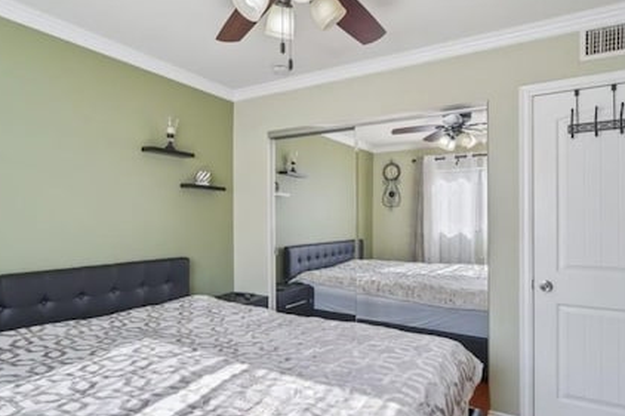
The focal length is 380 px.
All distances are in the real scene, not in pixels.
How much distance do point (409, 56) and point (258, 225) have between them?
1.85 metres

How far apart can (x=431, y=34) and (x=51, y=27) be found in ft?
7.75

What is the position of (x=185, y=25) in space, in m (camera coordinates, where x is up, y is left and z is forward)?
(1.12, 0.79, 2.45)

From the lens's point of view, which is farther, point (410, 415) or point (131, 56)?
point (131, 56)

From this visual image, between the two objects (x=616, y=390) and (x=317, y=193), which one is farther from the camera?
(x=317, y=193)

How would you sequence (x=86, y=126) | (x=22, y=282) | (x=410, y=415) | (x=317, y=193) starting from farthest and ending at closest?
(x=317, y=193) > (x=86, y=126) > (x=22, y=282) > (x=410, y=415)

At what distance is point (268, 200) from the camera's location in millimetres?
3458

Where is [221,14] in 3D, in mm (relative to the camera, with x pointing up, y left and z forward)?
(1129, 536, 2309)

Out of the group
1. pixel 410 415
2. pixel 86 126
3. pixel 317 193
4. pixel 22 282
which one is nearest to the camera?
pixel 410 415

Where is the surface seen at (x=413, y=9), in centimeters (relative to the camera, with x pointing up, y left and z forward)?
(113, -58, 228)

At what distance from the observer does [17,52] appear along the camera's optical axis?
7.25ft

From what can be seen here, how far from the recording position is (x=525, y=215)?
8.00 ft

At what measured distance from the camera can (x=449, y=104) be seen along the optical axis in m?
2.71

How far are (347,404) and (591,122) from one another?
2.23 meters

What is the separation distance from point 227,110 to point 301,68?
88 cm

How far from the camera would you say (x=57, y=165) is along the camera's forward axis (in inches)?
92.4

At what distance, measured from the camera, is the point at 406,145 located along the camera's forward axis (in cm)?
300

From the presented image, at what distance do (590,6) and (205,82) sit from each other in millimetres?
2715

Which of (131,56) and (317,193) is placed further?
(317,193)

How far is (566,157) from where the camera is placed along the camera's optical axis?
7.76 ft

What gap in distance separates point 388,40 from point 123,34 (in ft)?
5.74

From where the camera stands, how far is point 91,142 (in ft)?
8.28

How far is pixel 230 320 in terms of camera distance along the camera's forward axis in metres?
2.19
